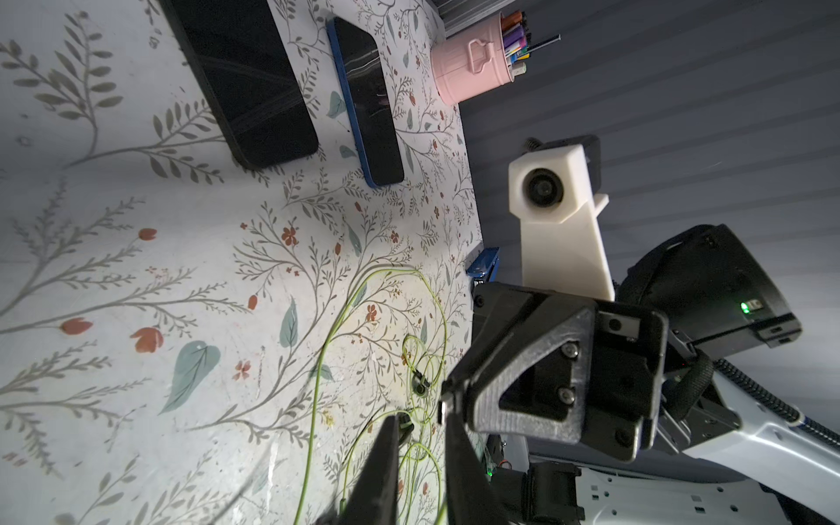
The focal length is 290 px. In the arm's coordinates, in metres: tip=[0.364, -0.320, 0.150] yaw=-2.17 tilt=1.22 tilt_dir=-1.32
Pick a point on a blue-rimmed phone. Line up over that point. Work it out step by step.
Blue-rimmed phone: pixel (368, 103)
Going straight down, the gripper lands at: (203, 406)
Error right in the image ≈ 0.091 m
Error up in the image ≈ 0.258 m
Image right, in the arm's axes = (cos(yaw), sin(yaw)) = (cos(-2.17), sin(-2.17)) = (-0.564, -0.826)
Image up, in the arm's axes = (-sin(yaw), cos(yaw)) = (0.826, -0.564)
Move = error right × image right + error up × image up = 0.091 × (-0.564, -0.826) + 0.258 × (0.826, -0.564) = (0.162, -0.221) m
Goal = tip + move = (0.364, -0.320) + (0.162, -0.221) = (0.526, -0.541) m
Distance to move = √(0.162² + (-0.221)²) = 0.274 m
Lined up before the move (within 0.02 m)? 0.274 ≥ 0.02, so no
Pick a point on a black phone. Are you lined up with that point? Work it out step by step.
Black phone: pixel (241, 82)
Going straight down, the gripper lands at: (203, 406)
Error right in the image ≈ -0.021 m, ignoring height (the point only appears right of the landing spot because of the viewpoint)
Error up in the image ≈ 0.180 m
Image right, in the arm's axes = (cos(yaw), sin(yaw)) = (cos(-2.17), sin(-2.17)) = (-0.564, -0.826)
Image up, in the arm's axes = (-sin(yaw), cos(yaw)) = (0.826, -0.564)
Move = error right × image right + error up × image up = -0.021 × (-0.564, -0.826) + 0.180 × (0.826, -0.564) = (0.161, -0.084) m
Goal = tip + move = (0.364, -0.320) + (0.161, -0.084) = (0.525, -0.404) m
Distance to move = √(0.161² + (-0.084)²) = 0.182 m
Lined up (within 0.02 m)? 0.182 ≥ 0.02, so no
